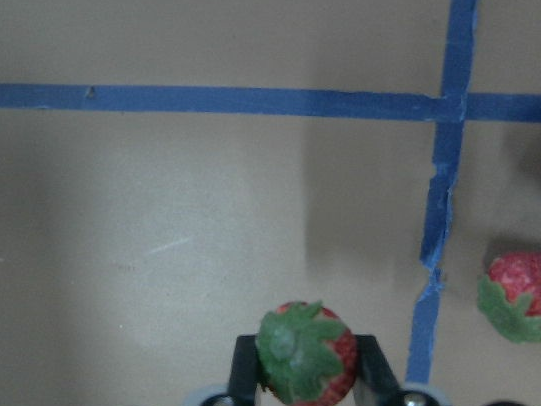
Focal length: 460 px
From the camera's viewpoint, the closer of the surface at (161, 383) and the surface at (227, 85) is the surface at (227, 85).
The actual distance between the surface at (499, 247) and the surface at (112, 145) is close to 16 centimeters.
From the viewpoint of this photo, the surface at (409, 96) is 17 centimeters away.
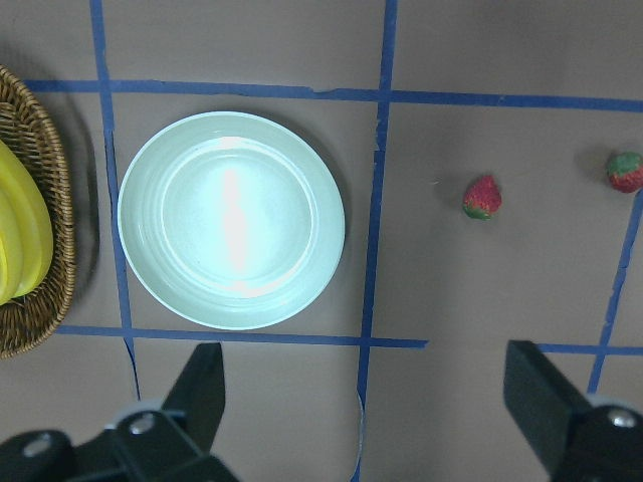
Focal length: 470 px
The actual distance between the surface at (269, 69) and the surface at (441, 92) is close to 15 centimeters.
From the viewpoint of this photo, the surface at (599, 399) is 49 centimeters away.
